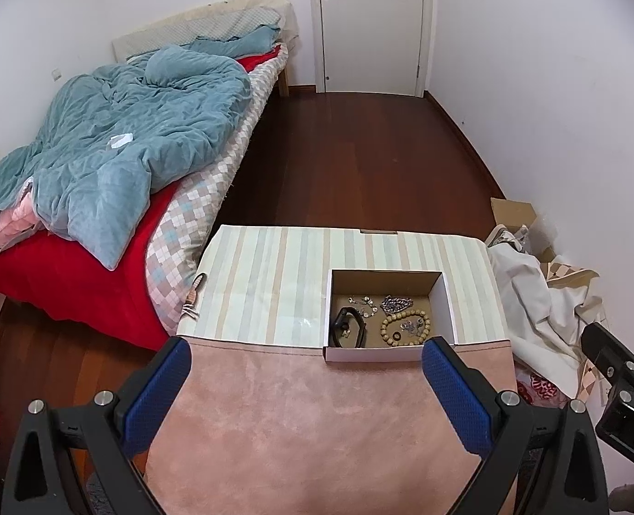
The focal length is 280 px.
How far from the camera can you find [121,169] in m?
0.455

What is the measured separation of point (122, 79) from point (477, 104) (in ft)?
7.083

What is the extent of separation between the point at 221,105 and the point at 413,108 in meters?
1.717

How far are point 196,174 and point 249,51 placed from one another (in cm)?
137.8

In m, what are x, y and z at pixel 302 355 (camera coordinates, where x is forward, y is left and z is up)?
(0.407, 0.022, -0.148)

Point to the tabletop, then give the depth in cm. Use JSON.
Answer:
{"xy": [312, 425], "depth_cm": 34.2}

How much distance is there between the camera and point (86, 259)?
1.505ft

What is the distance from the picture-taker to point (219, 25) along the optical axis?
149.6 cm

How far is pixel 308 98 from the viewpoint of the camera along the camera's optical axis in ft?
6.682

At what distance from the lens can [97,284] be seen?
488 mm

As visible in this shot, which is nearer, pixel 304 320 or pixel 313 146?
pixel 304 320

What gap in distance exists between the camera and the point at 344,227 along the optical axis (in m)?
1.162

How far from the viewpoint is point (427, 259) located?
0.506 meters

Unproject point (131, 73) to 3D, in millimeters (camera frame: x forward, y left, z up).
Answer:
(1197, 1153, 1164)

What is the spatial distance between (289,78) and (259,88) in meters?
1.154

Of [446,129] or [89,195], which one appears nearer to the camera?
[89,195]

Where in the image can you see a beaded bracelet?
(405, 327)

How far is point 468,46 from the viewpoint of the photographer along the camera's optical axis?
3.831ft

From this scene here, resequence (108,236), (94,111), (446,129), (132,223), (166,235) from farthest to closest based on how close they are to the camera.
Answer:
(446,129) → (94,111) → (166,235) → (132,223) → (108,236)

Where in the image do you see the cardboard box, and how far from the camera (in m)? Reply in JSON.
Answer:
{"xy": [449, 306], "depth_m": 0.368}
